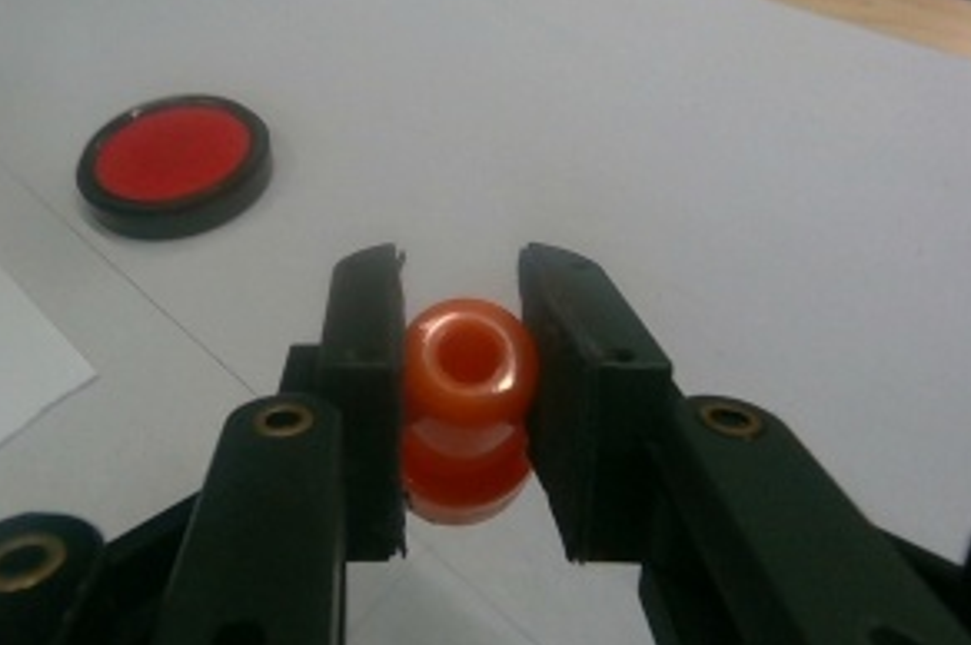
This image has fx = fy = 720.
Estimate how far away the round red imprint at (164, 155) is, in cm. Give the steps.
Real span ≈ 5.4 cm
Endpoints: (98, 169), (248, 139)
Span in pixels = √((248 − 98)² + (169 − 139)²) = 153 px
Depth = focal length × real span ÷ span in pixels = 720 × 5.4 ÷ 153 = 25.4 cm
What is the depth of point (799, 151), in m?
0.26
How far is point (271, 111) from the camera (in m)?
0.29
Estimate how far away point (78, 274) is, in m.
0.24
